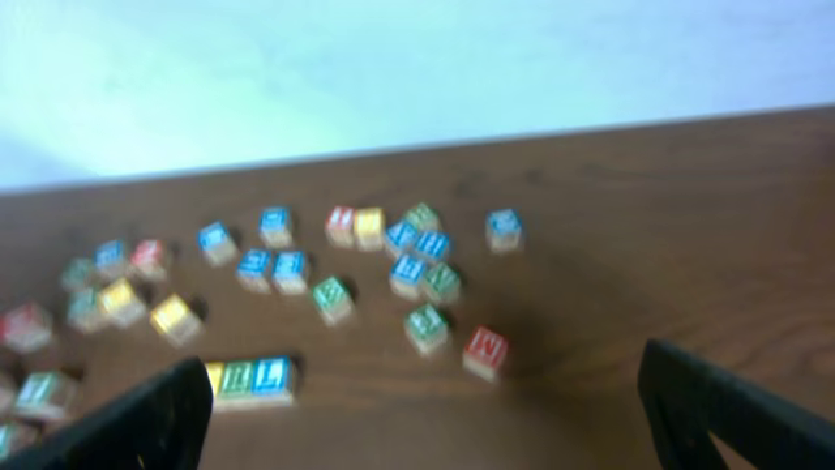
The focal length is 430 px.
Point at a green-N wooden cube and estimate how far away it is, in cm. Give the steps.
Position in the image: (332, 298)
Opposite edges: (323, 281), (342, 318)
Span in the image = sqrt((342 - 323)^2 + (318 - 281)^2) = 42 px
Actual span ≈ 4.3 cm
Depth = focal length * actual span / span in the image = 430 * 4.3 / 42 = 44.0 cm
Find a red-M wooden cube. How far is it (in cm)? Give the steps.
Position in the image: (485, 351)
Opposite edges: (476, 374), (496, 333)
Span in the image = sqrt((496 - 476)^2 + (374 - 333)^2) = 46 px
Actual span ≈ 4.3 cm
Depth = focal length * actual span / span in the image = 430 * 4.3 / 46 = 40.2 cm
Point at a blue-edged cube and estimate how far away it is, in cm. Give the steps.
Position in the image: (215, 242)
Opposite edges: (207, 225), (225, 262)
Span in the image = sqrt((225 - 207)^2 + (262 - 225)^2) = 41 px
Actual span ≈ 4.8 cm
Depth = focal length * actual span / span in the image = 430 * 4.8 / 41 = 50.3 cm
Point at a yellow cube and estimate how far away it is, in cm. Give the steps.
Position in the image: (369, 221)
Opposite edges: (369, 209), (369, 250)
Span in the image = 250 - 209 = 41 px
Actual span ≈ 4.7 cm
Depth = focal length * actual span / span in the image = 430 * 4.7 / 41 = 49.3 cm
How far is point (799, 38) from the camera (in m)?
0.516
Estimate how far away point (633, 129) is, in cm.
58.9
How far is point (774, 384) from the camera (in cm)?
35.9
